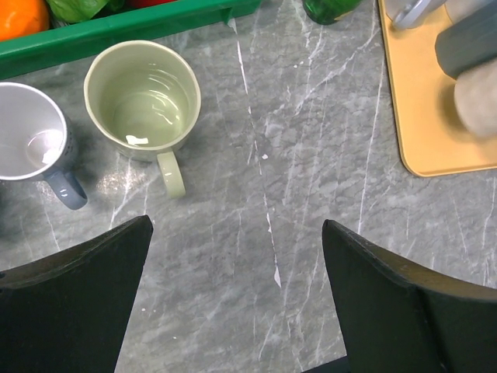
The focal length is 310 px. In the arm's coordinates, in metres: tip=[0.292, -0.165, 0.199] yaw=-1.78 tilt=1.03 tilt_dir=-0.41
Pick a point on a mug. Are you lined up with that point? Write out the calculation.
Mug: pixel (142, 89)
Where the gripper would land if it went straight down: (189, 223)
Gap right in the image ≈ -0.055 m
Gap up in the image ≈ 0.138 m
Image right, in the arm's axes = (cos(yaw), sin(yaw)) = (cos(-1.78), sin(-1.78)) = (-0.208, -0.978)
Image up, in the arm's axes = (-sin(yaw), cos(yaw)) = (0.978, -0.208)
Move = gap right * image right + gap up * image up = -0.055 * (-0.208, -0.978) + 0.138 * (0.978, -0.208) = (0.146, 0.025) m
Goal = tip + move = (0.292, -0.165) + (0.146, 0.025) = (0.438, -0.140) m
Length of the move = sqrt(0.146^2 + 0.025^2) = 0.148 m
Lined up (within 0.02 m)? 0.148 >= 0.02, so no
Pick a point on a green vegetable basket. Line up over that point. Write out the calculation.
Green vegetable basket: pixel (54, 47)
Where the gripper would land if it went straight down: (189, 223)
Gap right in the image ≈ -0.123 m
Gap up in the image ≈ 0.143 m
Image right, in the arm's axes = (cos(yaw), sin(yaw)) = (cos(-1.78), sin(-1.78)) = (-0.208, -0.978)
Image up, in the arm's axes = (-sin(yaw), cos(yaw)) = (0.978, -0.208)
Move = gap right * image right + gap up * image up = -0.123 * (-0.208, -0.978) + 0.143 * (0.978, -0.208) = (0.165, 0.091) m
Goal = tip + move = (0.292, -0.165) + (0.165, 0.091) = (0.457, -0.074) m
Length of the move = sqrt(0.165^2 + 0.091^2) = 0.188 m
Lined up already (within 0.02 m)? 0.188 >= 0.02, so no
